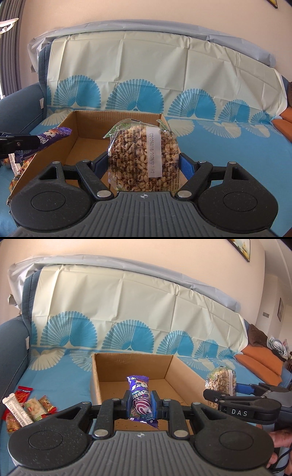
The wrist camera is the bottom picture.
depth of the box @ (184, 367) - 0.425 meters
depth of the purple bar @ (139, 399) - 0.137 meters
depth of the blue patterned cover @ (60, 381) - 0.392 meters
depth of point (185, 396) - 0.415 meters
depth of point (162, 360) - 0.460 meters
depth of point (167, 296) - 0.667 meters
